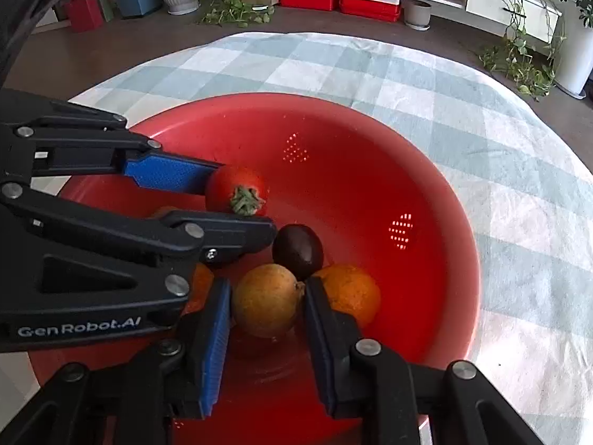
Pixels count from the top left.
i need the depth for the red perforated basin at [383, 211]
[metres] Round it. 0.16 metres
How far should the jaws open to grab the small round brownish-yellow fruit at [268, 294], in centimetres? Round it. 2 centimetres
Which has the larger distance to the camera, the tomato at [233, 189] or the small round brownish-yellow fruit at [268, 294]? the tomato
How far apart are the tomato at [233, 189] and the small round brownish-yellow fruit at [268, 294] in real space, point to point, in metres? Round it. 0.05 metres
